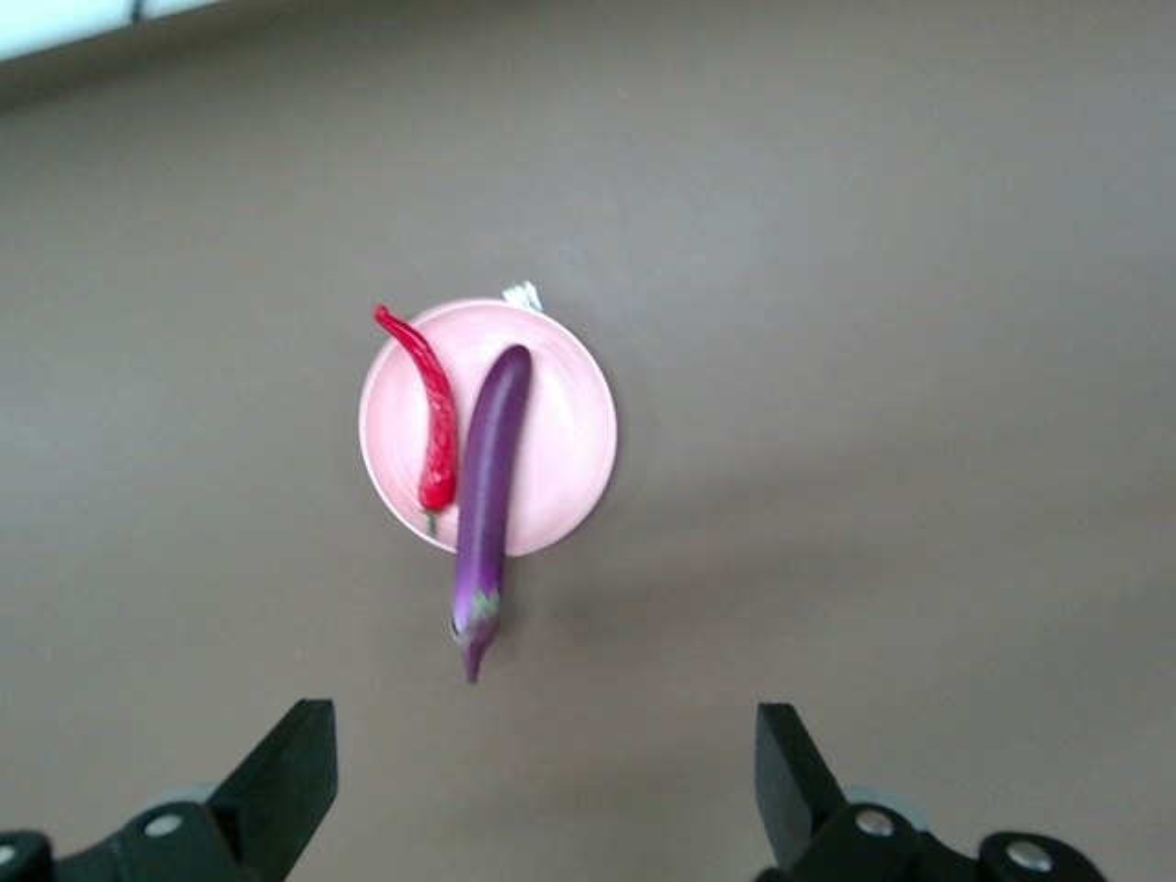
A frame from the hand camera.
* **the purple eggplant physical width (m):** 0.037
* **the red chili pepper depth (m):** 0.550
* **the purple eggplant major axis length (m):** 0.241
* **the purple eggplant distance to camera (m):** 0.534
